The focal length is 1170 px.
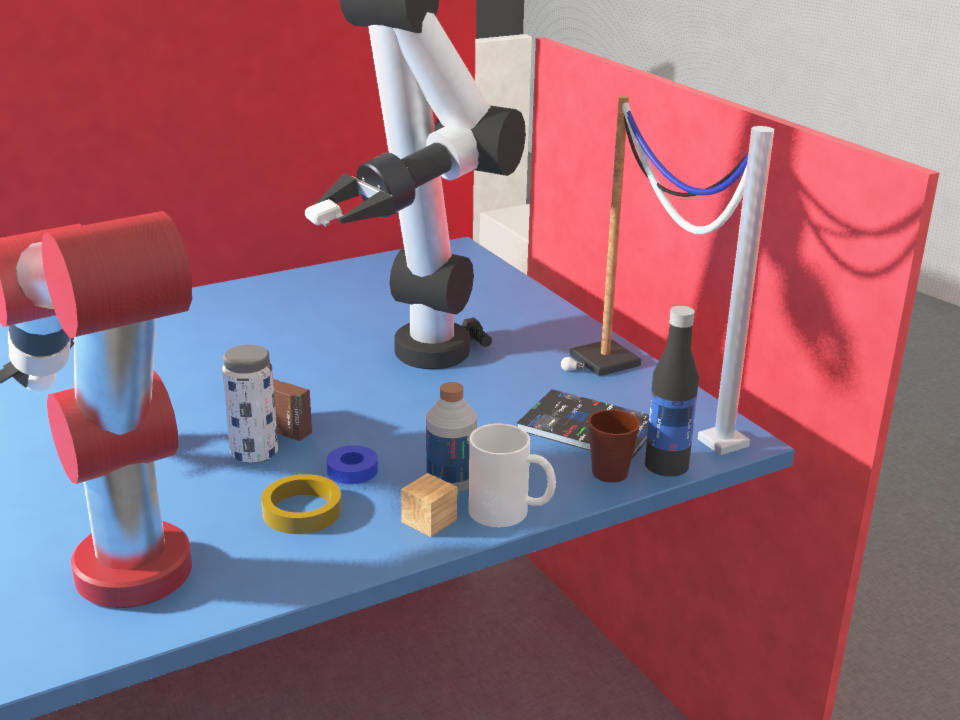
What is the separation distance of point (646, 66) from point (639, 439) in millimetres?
3692

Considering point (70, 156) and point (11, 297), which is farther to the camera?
point (70, 156)

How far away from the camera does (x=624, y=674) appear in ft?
7.965

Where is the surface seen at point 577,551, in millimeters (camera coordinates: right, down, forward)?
(215, 422, 2569)

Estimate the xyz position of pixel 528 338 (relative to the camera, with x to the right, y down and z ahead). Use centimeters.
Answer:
(8.1, -3.6, 194.3)

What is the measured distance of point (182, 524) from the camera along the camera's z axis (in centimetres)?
145.0

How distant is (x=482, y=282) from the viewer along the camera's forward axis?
7.069 ft

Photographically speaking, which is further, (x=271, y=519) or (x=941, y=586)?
(x=941, y=586)

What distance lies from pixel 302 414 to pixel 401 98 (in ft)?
1.497

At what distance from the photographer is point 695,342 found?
6.695 feet

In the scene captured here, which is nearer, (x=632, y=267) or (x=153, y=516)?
(x=153, y=516)

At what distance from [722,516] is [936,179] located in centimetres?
76.6

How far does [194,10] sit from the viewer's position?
6.291 ft

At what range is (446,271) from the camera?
1773 millimetres

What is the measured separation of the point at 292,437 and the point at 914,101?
3.192 metres

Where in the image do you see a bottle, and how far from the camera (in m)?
(450, 436), 1.485 m

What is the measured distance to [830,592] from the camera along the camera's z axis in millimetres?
1869

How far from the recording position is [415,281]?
1.792 m

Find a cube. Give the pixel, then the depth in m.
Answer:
(429,504), 1.414 m
